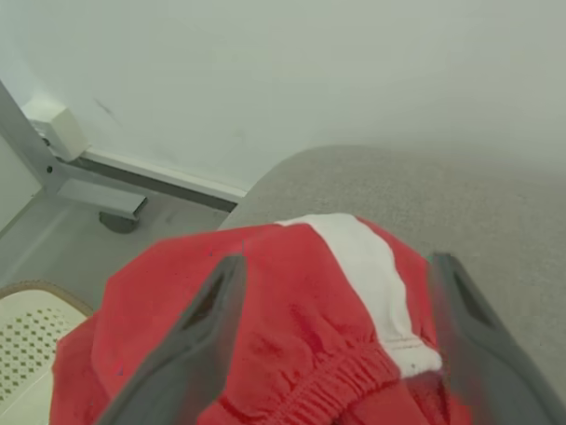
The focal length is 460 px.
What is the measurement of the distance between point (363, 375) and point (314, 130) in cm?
43.1

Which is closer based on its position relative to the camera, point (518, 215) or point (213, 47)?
point (518, 215)

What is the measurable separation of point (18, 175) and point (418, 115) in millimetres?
690

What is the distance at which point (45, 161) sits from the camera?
33.70 inches

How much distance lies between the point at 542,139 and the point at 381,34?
19.1cm

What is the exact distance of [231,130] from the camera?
0.626 m

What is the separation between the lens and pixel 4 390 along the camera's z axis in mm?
637

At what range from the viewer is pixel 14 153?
81.7cm

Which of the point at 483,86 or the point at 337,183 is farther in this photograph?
the point at 483,86

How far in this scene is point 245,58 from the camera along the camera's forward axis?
540 millimetres

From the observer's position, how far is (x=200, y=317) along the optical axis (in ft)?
0.288

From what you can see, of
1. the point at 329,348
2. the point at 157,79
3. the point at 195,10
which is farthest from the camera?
the point at 157,79

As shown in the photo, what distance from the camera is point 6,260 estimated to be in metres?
0.825

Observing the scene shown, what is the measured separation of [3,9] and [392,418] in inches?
29.47

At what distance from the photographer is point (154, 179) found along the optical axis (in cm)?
79.3

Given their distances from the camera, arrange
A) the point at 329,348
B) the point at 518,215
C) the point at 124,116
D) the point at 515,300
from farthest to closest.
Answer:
the point at 124,116 > the point at 518,215 > the point at 515,300 > the point at 329,348

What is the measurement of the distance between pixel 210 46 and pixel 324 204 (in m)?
0.285

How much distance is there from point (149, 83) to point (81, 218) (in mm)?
354

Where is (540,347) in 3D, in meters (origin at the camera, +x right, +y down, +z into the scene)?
(0.151, 0.079, 0.245)

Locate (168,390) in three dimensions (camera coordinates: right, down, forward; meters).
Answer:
(-0.018, 0.029, 0.072)

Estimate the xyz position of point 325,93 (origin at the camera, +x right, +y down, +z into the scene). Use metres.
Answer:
(0.050, -0.132, 0.520)

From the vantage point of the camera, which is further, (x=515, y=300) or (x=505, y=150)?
(x=505, y=150)

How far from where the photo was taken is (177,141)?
69.0 centimetres
